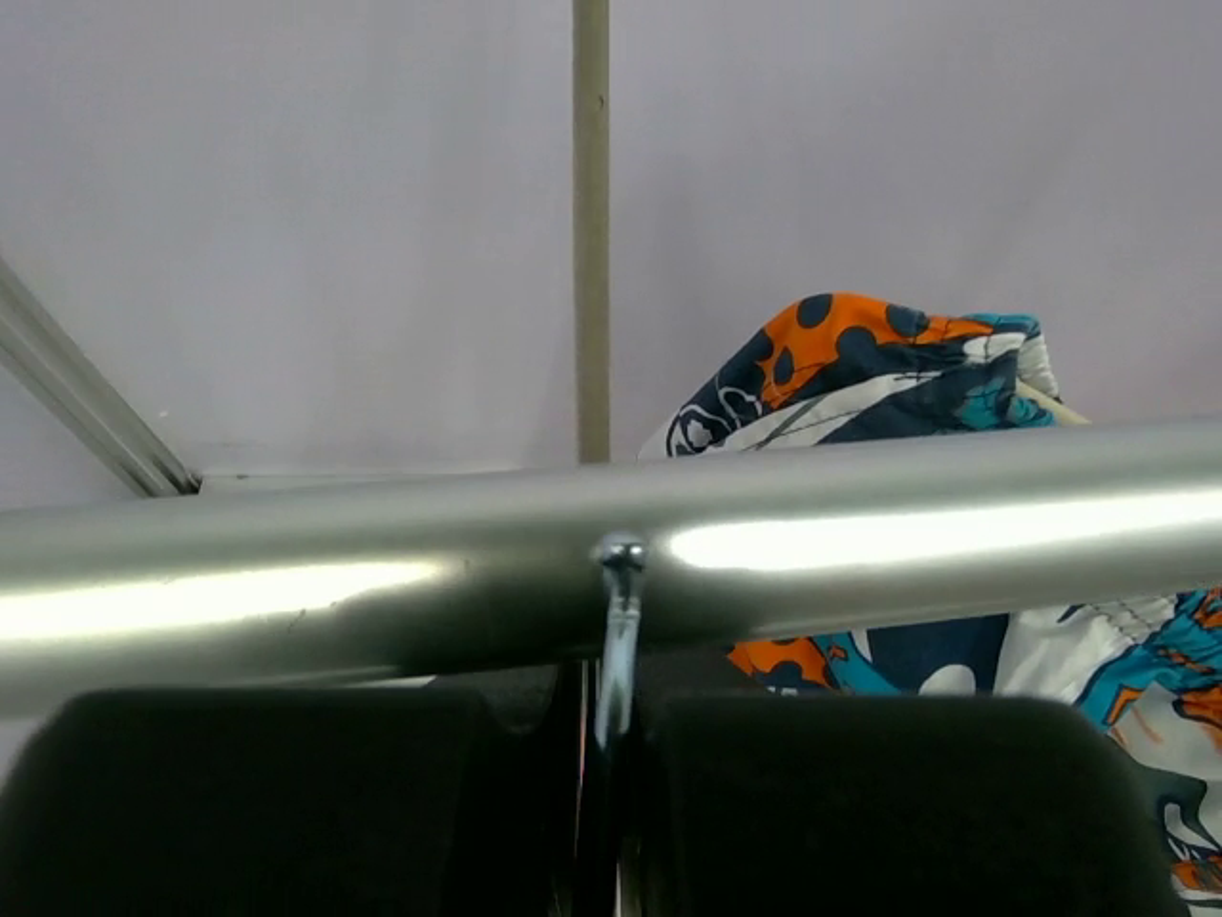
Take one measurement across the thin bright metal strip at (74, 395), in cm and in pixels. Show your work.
Actual span: about 4.1 cm
Opposite edges: (54, 414), (99, 373)
Apparent span = sqrt((99 - 54)^2 + (414 - 373)^2) = 61 px
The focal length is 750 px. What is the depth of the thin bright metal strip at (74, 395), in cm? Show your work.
Depth = focal length * actual span / apparent span = 750 * 4.1 / 61 = 50.4 cm
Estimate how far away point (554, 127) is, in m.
0.389
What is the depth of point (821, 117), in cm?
39.1
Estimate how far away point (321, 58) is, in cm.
35.1
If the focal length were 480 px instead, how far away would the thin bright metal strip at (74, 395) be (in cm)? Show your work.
Depth = focal length * actual span / apparent span = 480 * 4.1 / 61 = 32.3 cm
